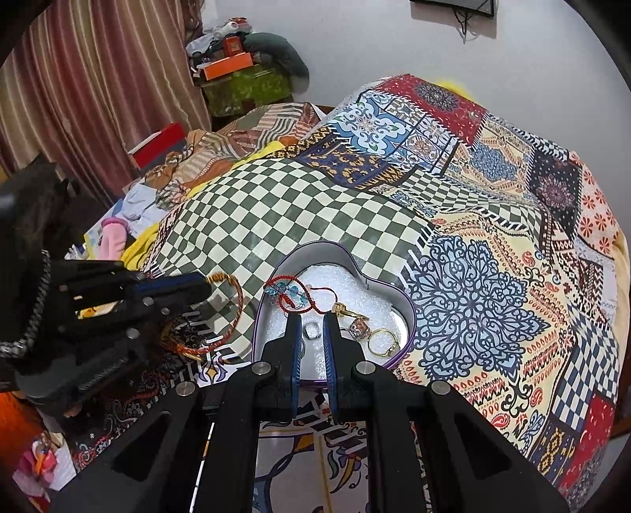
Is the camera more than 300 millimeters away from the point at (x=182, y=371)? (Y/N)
N
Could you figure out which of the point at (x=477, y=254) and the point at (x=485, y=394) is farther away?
the point at (x=477, y=254)
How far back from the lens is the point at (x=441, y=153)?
The point at (x=441, y=153) sits about 352 millimeters away.
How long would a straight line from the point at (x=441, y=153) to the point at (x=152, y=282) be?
It's about 449 millimeters.
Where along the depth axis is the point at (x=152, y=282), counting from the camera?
Approximately 138 millimeters.
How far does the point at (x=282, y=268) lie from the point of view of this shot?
171 millimeters.
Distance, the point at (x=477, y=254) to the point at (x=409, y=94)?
Around 424 millimeters.
